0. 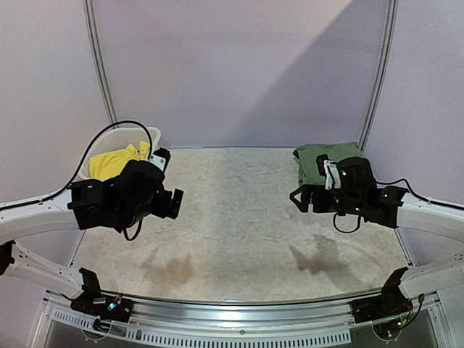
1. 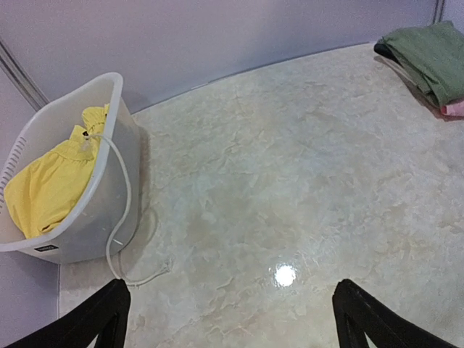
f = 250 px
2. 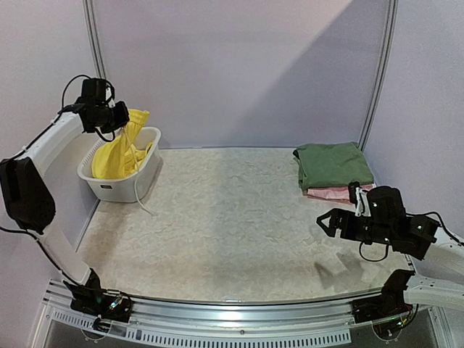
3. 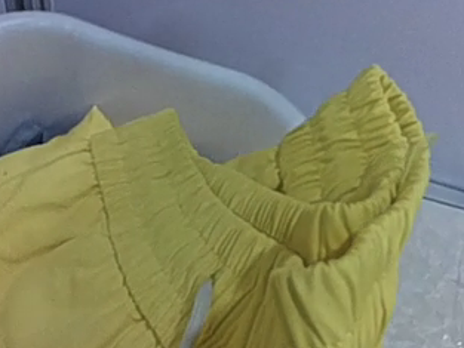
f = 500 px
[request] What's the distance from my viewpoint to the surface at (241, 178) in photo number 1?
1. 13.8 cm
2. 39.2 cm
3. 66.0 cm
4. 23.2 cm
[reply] 2.
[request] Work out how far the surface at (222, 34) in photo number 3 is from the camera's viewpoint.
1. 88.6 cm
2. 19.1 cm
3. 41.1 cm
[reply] 3.
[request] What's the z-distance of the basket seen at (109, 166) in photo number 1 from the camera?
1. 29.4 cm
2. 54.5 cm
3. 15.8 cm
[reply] 1.
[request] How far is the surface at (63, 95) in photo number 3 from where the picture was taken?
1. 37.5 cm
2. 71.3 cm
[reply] 1.
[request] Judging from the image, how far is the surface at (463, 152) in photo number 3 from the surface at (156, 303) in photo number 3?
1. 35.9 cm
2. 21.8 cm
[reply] 1.
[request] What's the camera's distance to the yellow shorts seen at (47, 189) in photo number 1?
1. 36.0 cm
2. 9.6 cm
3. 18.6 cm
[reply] 1.
